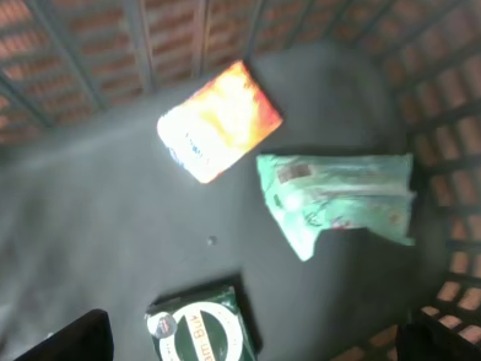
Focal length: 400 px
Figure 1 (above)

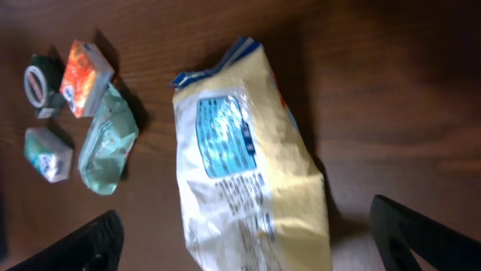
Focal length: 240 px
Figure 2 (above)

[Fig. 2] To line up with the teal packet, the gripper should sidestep left.
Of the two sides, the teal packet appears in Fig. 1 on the right.
